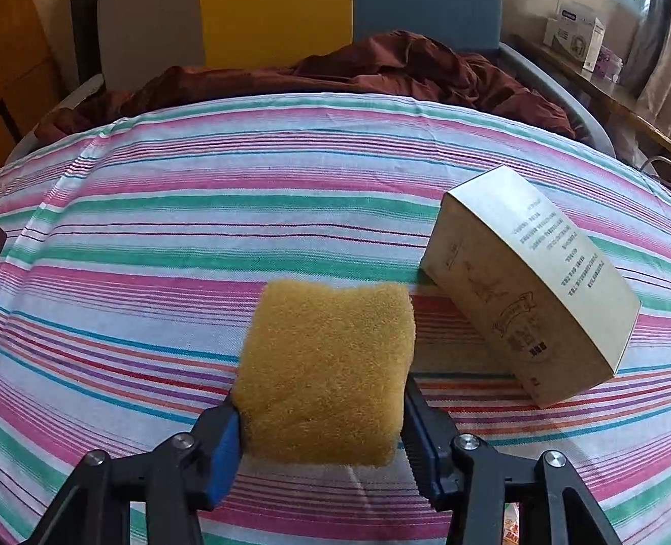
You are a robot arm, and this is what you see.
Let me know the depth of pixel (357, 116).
9.5 in.
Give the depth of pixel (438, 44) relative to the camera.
14.4 in.
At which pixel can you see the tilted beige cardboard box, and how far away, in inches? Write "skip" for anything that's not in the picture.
(527, 288), 3.9 in
